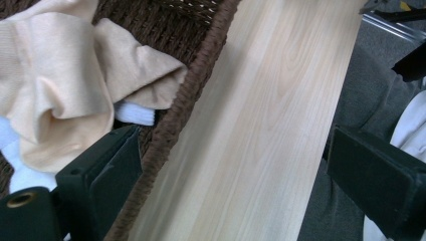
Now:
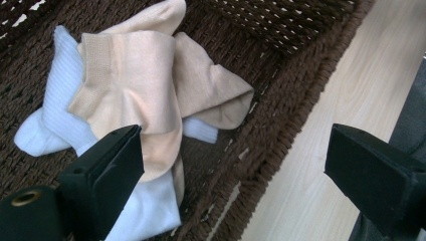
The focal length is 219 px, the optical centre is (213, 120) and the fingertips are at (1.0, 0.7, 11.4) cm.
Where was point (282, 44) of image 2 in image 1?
[211, 18]
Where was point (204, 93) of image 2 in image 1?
[131, 75]
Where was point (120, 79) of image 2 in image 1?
[33, 68]
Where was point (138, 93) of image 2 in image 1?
[50, 78]
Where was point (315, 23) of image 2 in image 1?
out of view
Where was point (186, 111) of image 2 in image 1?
[116, 96]
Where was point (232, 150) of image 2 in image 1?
[161, 126]
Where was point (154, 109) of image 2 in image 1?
[67, 92]
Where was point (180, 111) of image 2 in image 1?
[110, 97]
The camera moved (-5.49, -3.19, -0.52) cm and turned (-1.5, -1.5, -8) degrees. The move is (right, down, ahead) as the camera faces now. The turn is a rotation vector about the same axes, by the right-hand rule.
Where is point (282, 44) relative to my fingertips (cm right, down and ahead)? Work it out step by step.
Match in image 1: (211, 18)
Lens distortion: small
With the camera's turn undone = (211, 18) rotated by (1.5, 1.5, 8) degrees = (232, 12)
Shift in x = 232 − 282 = -50 px
Pixels from centre = 232 − 213 = 19 px
Depth = (focal length × move right − pixels from centre × move ahead) ÷ shift = (219 × (-5.49) − 19 × (-0.52)) ÷ (-50) = (-1202.31 − (-9.88)) ÷ (-50) = -1192.43 ÷ (-50) = 23.8 cm
Right of the camera = (x − centre x) × depth ÷ focal length = (282 − 213) × 23.8 ÷ 219 = 7.5 cm
Down from the camera = (y − centre y) × depth ÷ focal length = (44 − 120) × 23.8 ÷ 219 = -8.3 cm
Offset = (right, down, depth) − fingertips = (7.5, -8.3, 23.8) − (1.0, 0.7, 11.4) = (6.5, -9.0, 12.4) cm
Between the fingers? no
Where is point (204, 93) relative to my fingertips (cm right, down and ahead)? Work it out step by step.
Match in image 1: (131, 75)
Lens distortion: small
With the camera's turn undone = (131, 75) rotated by (1.5, 1.5, 8) degrees = (144, 59)
Shift in x = 144 − 204 = -60 px
Pixels from centre = 144 − 213 = -69 px
Depth = (focal length × move right − pixels from centre × move ahead) ÷ shift = (219 × (-5.49) − (-69) × (-0.52)) ÷ (-60) = (-1202.31 − 35.88) ÷ (-60) = -1238.19 ÷ (-60) = 20.6 cm
Right of the camera = (x − centre x) × depth ÷ focal length = (204 − 213) × 20.6 ÷ 219 = -0.8 cm
Down from the camera = (y − centre y) × depth ÷ focal length = (93 − 120) × 20.6 ÷ 219 = -2.5 cm
Offset = (right, down, depth) − fingertips = (-0.8, -2.5, 20.6) − (1.0, 0.7, 11.4) = (-1.8, -3.2, 9.2) cm
Between the fingers? no
